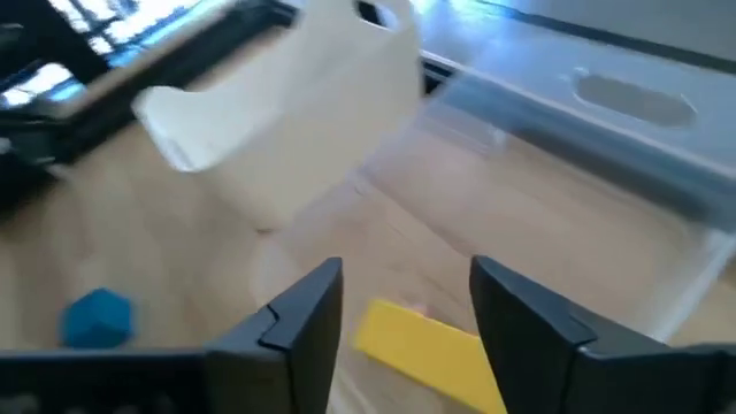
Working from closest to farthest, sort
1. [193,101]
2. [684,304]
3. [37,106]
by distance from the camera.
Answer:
[684,304]
[193,101]
[37,106]

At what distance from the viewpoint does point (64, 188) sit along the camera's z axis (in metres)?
0.41

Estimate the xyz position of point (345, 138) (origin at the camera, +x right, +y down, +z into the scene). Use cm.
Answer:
(-2.0, -5.1, 27.1)

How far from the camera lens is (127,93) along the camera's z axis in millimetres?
460

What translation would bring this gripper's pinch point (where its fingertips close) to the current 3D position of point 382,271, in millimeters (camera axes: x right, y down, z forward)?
(-5, 22, 129)

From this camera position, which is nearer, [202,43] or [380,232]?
[380,232]

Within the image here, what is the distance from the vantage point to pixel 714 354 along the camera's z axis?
0.04m

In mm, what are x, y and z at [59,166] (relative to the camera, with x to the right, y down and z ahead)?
(-352, -47, 413)

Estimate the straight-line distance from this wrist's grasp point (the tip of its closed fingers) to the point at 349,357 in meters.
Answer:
0.12

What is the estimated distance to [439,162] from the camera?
27.6 cm

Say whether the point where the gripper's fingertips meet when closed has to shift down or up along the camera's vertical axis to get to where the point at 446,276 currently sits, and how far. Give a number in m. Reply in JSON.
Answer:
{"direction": "down", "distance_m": 0.022}

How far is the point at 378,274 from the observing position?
9.36 inches

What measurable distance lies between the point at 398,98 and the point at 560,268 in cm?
16.4

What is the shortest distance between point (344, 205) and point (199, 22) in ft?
1.38

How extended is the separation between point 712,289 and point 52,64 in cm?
89.5

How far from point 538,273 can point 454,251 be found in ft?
0.16

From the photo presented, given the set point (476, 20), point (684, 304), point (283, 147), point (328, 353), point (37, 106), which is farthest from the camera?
point (37, 106)

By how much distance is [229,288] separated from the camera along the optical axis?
0.27m

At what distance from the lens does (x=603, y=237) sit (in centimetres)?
20.9

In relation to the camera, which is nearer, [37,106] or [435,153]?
[435,153]

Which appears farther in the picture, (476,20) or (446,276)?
(476,20)

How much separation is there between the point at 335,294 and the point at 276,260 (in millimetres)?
190

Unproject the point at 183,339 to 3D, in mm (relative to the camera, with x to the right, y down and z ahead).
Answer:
(-129, 89, 251)

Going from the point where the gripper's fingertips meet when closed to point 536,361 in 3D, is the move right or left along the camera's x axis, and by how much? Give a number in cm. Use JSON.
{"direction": "right", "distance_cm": 2.0}

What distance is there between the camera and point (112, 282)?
0.996 ft

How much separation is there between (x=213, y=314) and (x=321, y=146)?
0.14 metres

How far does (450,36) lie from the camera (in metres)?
0.36
